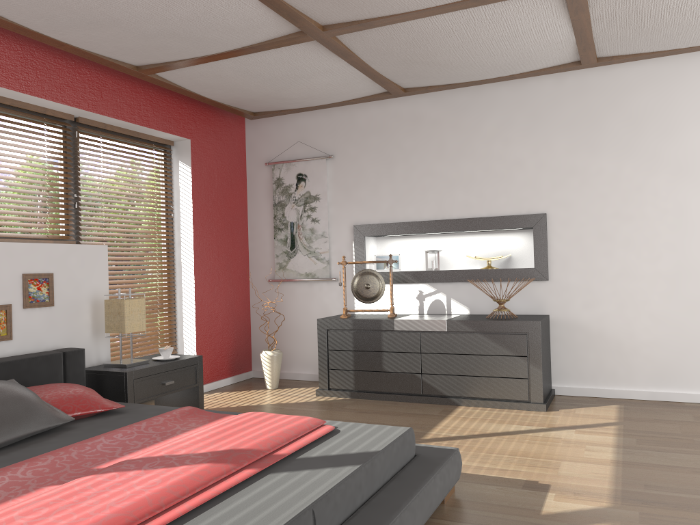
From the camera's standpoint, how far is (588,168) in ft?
14.7

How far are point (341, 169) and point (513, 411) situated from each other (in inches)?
98.0

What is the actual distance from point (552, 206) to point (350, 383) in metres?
2.05

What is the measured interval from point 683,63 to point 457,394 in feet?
9.16

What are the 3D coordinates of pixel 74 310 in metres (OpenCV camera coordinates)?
(-1.72, 0.30, 3.79)

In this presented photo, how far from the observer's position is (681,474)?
9.18ft

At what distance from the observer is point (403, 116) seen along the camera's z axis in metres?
5.07

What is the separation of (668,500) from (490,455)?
0.88m

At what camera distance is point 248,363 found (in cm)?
566

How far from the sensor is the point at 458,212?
16.0 ft

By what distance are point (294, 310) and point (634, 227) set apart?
2.88 metres

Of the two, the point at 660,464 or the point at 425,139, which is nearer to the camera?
the point at 660,464

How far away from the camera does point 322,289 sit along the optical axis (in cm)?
540

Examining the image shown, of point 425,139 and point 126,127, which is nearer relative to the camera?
point 126,127

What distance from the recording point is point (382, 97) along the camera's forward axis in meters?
4.86

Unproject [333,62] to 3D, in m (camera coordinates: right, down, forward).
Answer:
(-0.11, -1.32, 4.02)

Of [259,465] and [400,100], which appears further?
[400,100]

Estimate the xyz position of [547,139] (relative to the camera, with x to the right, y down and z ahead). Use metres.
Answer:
(1.49, -0.94, 4.60)

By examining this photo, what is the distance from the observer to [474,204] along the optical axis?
4.83 metres

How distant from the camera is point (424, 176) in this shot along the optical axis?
16.4 feet

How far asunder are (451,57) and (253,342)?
10.4ft

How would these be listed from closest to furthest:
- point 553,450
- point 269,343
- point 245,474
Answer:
1. point 245,474
2. point 553,450
3. point 269,343

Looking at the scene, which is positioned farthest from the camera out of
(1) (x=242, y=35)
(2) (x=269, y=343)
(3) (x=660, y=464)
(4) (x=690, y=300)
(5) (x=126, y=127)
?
(2) (x=269, y=343)
